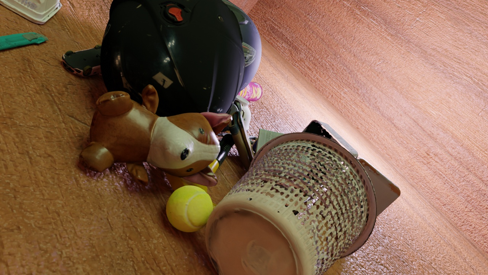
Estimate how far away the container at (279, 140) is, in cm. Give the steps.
Edges: (248, 171), (310, 134)
Actual size across the view ≈ 15.3 cm
Apparent size = √((310 - 248)² + (171 - 134)²) = 72 px
Focal length ≈ 350 px
Depth = focal length · actual size / apparent size = 350 · 15.3 / 72 = 74.4 cm
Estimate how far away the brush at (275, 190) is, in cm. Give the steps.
Edges: (238, 183), (317, 198)
Actual size across the view ≈ 16.7 cm
Apparent size = √((317 - 238)² + (198 - 183)²) = 80 px
Depth = focal length · actual size / apparent size = 350 · 16.7 / 80 = 73.1 cm
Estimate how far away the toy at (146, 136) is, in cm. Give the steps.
Edges: (92, 118), (219, 152)
Actual size across the view ≈ 19.1 cm
Apparent size = √((219 - 92)² + (152 - 118)²) = 131 px
Depth = focal length · actual size / apparent size = 350 · 19.1 / 131 = 51.0 cm
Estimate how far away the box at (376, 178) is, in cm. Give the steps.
Edges: (313, 120), (389, 205)
Actual size across the view ≈ 28.1 cm
Apparent size = √((389 - 313)² + (205 - 120)²) = 114 px
Depth = focal length · actual size / apparent size = 350 · 28.1 / 114 = 86.3 cm
